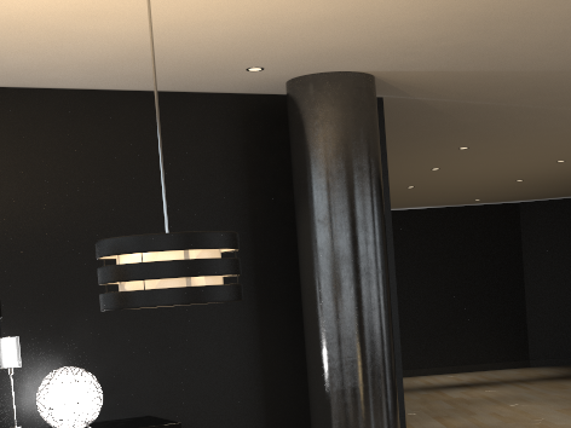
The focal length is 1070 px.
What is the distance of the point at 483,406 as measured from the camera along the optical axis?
477 inches

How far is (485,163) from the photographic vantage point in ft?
38.5

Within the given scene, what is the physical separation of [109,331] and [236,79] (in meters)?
1.68

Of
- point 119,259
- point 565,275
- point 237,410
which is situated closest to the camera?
point 119,259

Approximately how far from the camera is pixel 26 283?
6.28 meters

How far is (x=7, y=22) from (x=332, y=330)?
100 inches

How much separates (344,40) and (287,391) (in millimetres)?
2360

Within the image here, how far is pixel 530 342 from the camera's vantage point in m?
17.3

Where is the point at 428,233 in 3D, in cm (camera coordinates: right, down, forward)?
(234, 32, 1737)

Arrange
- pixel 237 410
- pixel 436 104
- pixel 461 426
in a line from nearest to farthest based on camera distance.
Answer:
pixel 237 410 → pixel 436 104 → pixel 461 426

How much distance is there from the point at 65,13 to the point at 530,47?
2.64 m

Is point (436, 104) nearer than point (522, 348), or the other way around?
point (436, 104)

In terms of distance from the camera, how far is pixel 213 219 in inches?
267

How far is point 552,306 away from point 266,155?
11324 millimetres

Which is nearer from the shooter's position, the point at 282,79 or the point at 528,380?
the point at 282,79

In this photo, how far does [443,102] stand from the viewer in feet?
25.3

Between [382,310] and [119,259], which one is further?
[382,310]

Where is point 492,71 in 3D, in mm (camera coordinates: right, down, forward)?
(1300, -884, 6753)

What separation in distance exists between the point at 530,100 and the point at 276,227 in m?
2.28

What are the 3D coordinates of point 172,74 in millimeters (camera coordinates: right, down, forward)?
(-636, -784, 6291)

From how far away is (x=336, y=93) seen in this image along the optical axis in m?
6.46

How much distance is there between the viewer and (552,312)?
17194 millimetres

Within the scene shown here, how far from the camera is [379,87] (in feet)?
23.1
